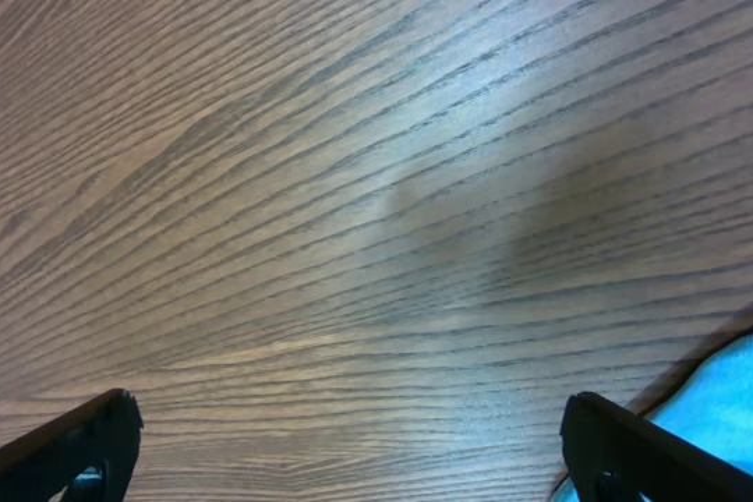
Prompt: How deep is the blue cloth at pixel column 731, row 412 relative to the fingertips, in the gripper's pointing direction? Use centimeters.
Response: 5.7 cm.

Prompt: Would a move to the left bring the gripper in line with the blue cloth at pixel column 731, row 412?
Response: No.

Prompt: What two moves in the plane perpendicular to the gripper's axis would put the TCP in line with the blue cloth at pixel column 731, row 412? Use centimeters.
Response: Right: 14.3 cm, down: 5.5 cm.

